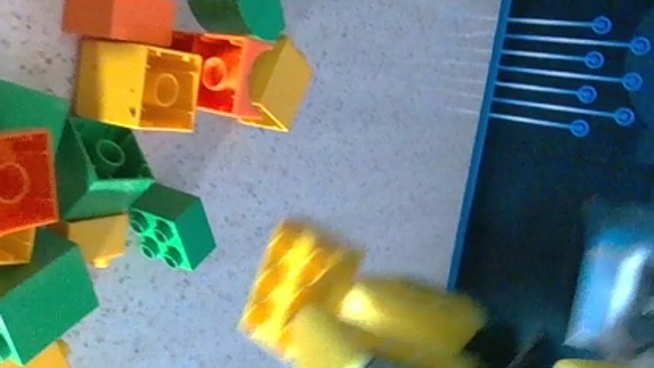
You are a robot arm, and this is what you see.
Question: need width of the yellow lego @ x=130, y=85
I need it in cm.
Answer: 3.1

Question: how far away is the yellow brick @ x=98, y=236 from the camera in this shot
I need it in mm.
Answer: 265

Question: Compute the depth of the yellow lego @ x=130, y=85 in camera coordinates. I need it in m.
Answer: 0.235

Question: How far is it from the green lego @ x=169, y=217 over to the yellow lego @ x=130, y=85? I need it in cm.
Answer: 7.0

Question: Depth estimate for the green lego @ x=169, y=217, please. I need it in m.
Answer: 0.279

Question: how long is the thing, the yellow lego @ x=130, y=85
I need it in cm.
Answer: 4.8

